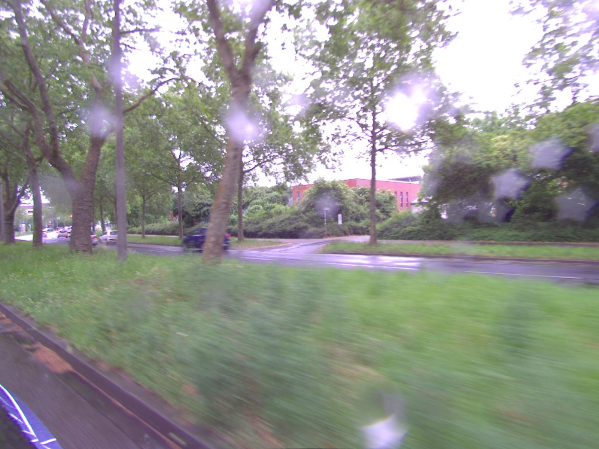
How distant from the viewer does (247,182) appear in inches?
1328

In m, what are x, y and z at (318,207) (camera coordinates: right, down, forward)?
(1.75, -1.56, 34.92)

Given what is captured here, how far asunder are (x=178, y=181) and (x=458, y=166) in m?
23.0

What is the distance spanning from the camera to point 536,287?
513cm

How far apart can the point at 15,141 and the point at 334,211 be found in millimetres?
24567

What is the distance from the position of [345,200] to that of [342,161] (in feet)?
35.1

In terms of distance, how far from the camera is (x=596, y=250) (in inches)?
544

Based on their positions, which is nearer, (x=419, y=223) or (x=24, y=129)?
(x=24, y=129)

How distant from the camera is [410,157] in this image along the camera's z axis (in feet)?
81.5

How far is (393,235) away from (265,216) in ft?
57.9

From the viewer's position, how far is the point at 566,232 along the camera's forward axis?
19.1 metres

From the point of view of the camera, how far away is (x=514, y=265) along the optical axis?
12738mm

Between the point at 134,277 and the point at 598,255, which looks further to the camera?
the point at 598,255

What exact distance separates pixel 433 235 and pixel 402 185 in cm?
2738

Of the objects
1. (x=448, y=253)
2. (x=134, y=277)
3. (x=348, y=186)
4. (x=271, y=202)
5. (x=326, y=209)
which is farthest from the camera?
(x=271, y=202)

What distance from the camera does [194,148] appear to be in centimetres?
3201

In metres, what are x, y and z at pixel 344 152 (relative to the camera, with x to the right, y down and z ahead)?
(3.01, -4.58, 24.45)

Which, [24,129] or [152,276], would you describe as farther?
[24,129]

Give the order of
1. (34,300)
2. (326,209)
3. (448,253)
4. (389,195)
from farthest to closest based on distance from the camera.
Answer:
(389,195) → (326,209) → (448,253) → (34,300)

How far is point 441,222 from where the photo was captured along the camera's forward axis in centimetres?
2441

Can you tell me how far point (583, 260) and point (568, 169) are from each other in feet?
23.4

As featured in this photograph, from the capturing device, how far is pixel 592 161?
57.6ft

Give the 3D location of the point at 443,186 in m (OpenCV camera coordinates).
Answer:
(9.39, -2.42, 23.97)
